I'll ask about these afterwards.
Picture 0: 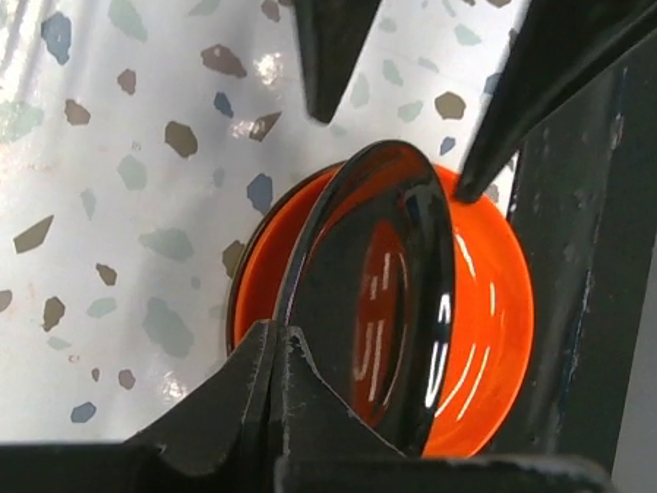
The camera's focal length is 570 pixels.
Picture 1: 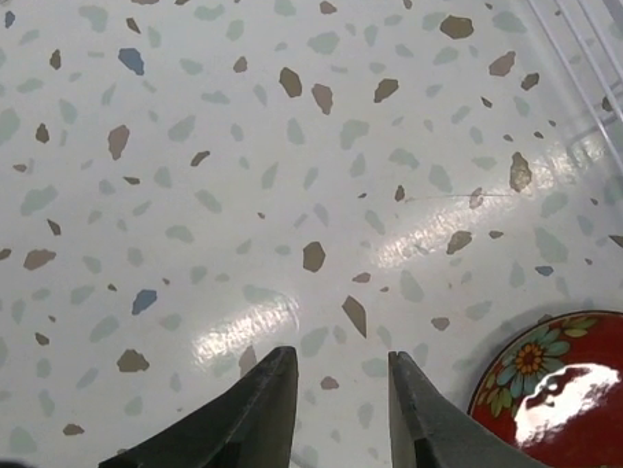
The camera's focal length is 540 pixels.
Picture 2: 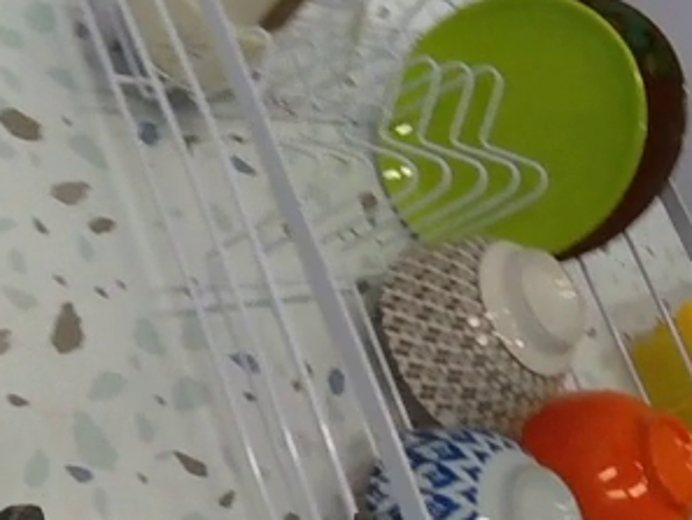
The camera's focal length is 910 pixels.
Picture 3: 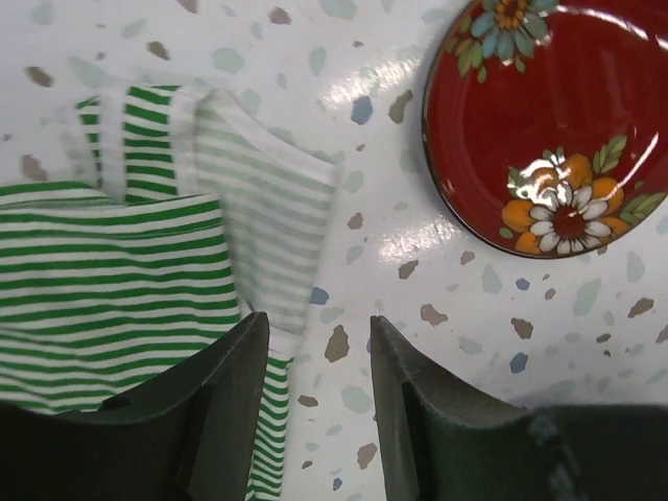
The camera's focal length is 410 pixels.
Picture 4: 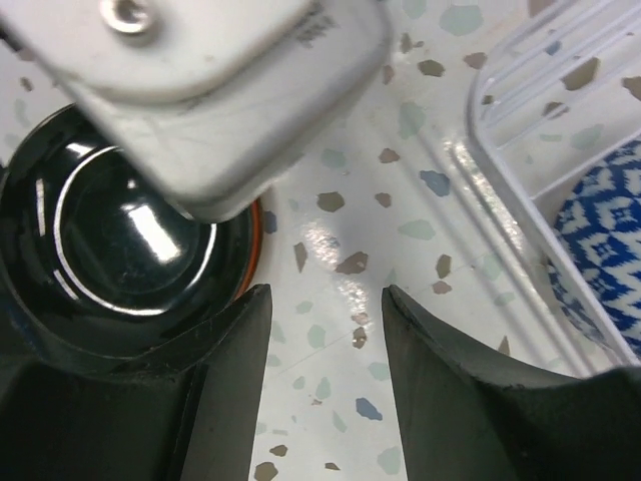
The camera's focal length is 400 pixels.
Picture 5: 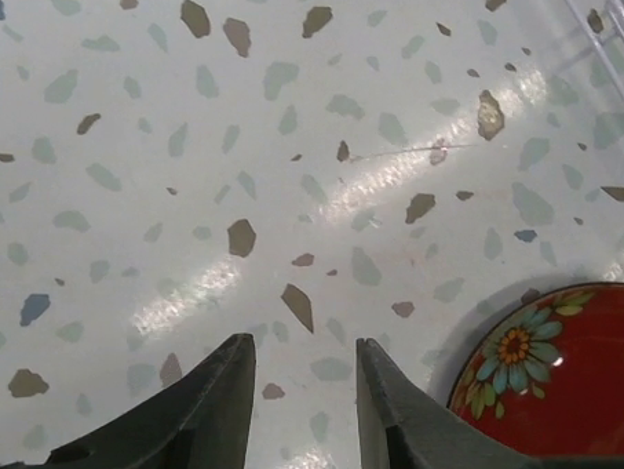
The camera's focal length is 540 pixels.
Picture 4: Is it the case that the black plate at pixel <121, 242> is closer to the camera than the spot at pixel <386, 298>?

nope

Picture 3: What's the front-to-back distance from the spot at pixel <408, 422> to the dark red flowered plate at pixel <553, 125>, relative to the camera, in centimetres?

My estimate is 16.4 cm.

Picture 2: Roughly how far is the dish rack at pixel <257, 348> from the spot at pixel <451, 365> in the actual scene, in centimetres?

approx 9.6 cm

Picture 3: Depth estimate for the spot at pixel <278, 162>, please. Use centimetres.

About 22.1 cm.

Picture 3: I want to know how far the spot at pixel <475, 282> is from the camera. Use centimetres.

About 26.1 cm from the camera.

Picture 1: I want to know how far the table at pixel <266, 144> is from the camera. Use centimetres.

Looks like 34.9 cm.

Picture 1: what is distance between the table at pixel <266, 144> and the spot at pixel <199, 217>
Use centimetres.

approx 6.3 cm

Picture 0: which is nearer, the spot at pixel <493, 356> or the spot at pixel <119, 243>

I'd say the spot at pixel <119, 243>.

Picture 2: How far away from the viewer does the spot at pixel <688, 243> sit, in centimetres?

Looks like 54.9 cm.

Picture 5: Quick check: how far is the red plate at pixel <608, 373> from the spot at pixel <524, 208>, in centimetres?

9.3 cm or so.

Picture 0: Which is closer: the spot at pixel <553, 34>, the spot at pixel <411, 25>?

Pretty sure it's the spot at pixel <553, 34>.

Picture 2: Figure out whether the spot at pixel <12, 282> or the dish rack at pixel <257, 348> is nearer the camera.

I'd say the spot at pixel <12, 282>.

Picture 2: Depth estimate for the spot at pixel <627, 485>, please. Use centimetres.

The depth is 46.8 cm.

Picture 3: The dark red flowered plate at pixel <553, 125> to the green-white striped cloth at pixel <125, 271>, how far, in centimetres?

I'd say 25.8 cm.

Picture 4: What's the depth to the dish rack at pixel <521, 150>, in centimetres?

It's 21.0 cm away.

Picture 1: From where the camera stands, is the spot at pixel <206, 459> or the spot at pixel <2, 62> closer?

It looks like the spot at pixel <206, 459> is nearer.

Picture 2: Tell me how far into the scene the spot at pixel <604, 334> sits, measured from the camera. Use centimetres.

Around 66.6 cm.

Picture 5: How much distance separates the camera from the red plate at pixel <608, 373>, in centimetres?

About 26.2 cm.

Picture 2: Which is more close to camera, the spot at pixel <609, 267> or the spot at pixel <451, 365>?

That would be the spot at pixel <451, 365>.

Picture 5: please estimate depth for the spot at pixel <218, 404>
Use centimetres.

It's 9.7 cm away.

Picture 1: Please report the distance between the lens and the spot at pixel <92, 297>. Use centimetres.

Roughly 35.0 cm.

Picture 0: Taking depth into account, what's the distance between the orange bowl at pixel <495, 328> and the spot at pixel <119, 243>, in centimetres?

My estimate is 18.1 cm.

